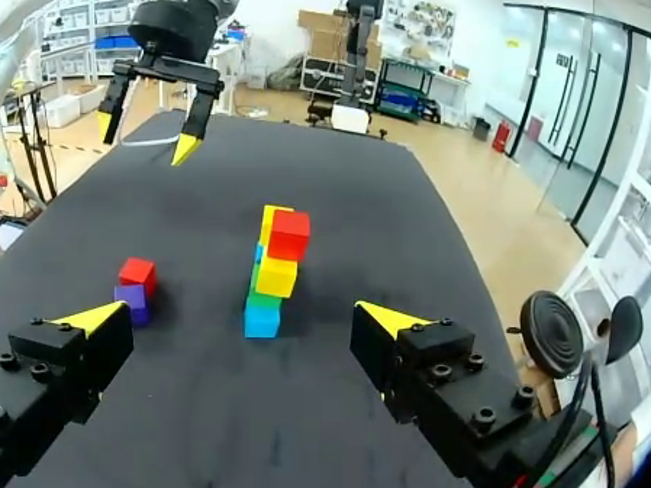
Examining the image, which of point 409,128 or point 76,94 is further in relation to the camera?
point 409,128

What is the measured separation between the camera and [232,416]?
22.4 cm

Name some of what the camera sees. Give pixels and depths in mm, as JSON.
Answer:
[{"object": "pyramid", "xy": [276, 270], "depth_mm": 246}]

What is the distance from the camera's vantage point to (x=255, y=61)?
11.873ft

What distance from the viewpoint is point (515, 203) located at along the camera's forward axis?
264.5 cm

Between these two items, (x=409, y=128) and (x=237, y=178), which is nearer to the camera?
(x=237, y=178)

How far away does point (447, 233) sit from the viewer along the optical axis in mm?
511

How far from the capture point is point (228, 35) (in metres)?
2.544

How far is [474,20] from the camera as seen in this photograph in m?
3.453

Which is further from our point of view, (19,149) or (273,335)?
(19,149)

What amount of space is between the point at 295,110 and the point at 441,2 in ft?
9.838

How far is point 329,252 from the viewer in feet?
1.348

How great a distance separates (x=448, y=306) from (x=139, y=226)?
42.4 centimetres

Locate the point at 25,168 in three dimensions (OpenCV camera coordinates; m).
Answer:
(-2.162, -0.479, 1.385)

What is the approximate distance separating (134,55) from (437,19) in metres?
4.575

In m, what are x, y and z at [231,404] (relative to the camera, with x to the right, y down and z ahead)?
(-0.072, 0.142, 0.231)

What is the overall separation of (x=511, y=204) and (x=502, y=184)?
45.0cm

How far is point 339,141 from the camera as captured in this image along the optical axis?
0.709m
